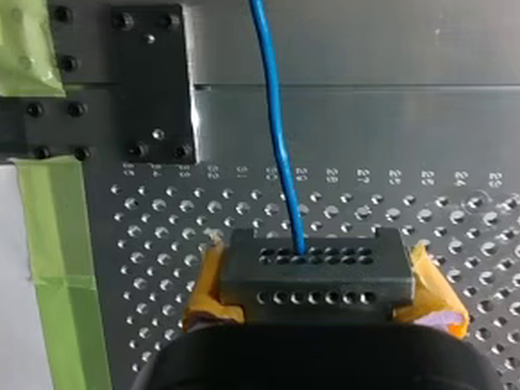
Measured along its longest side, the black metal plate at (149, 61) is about 4 in.
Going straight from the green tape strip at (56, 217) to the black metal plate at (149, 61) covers 5 in.
